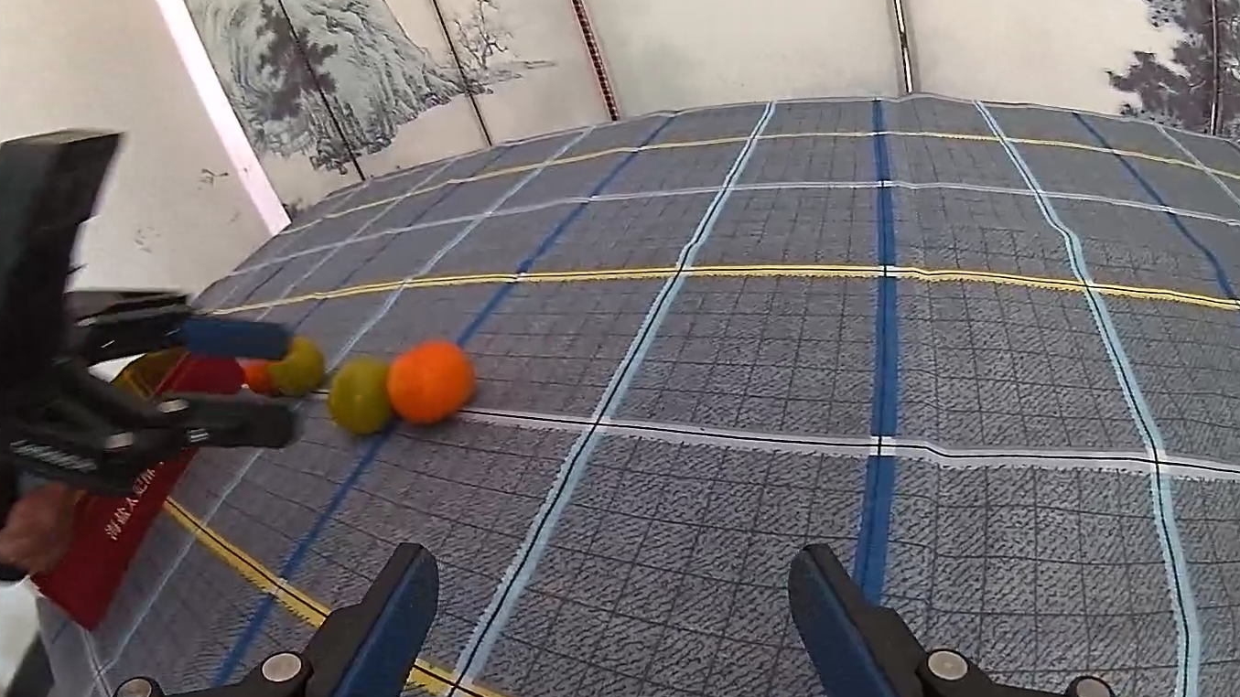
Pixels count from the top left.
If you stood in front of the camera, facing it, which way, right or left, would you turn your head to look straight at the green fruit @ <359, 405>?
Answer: Right.
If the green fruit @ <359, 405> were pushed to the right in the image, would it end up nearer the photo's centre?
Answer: Yes.
